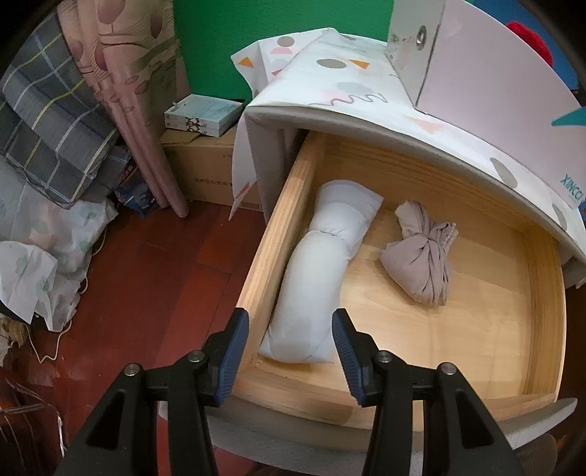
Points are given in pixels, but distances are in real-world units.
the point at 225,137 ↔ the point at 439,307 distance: 21 in
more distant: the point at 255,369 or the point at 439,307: The point at 439,307
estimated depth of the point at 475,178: 4 in
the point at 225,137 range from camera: 18 in
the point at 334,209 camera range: 8 in
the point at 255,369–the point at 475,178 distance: 9 in
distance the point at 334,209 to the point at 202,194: 22 in
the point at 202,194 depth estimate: 25 in
